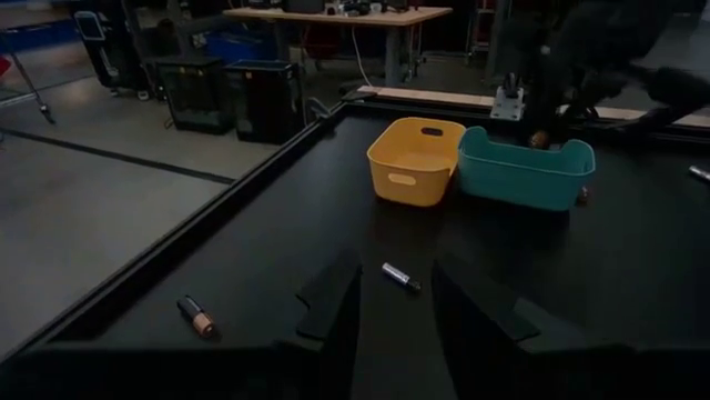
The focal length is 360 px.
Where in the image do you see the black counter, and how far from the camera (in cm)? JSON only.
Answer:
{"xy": [279, 223], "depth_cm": 44.2}

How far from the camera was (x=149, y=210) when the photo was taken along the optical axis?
1.916m

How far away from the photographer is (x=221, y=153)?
2.464m

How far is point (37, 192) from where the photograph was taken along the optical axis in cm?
212.8

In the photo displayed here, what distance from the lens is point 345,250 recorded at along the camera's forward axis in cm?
39.6

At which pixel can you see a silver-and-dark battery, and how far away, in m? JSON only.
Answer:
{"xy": [399, 276], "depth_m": 0.350}

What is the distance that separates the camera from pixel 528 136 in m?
0.613

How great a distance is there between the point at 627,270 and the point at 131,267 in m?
0.496

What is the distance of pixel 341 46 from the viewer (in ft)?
10.556

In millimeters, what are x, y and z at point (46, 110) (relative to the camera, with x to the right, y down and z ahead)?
(-2693, -800, 3073)

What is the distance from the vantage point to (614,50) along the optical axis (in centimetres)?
31.2

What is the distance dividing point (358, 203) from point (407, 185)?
73 mm

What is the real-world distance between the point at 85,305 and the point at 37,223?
209.8 cm

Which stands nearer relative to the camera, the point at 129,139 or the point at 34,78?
the point at 129,139

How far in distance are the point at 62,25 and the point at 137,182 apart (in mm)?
3027

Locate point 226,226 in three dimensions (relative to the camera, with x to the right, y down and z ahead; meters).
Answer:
(-0.161, 0.028, 0.443)

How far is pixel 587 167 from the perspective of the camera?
0.430 m

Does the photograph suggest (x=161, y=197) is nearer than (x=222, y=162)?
Yes
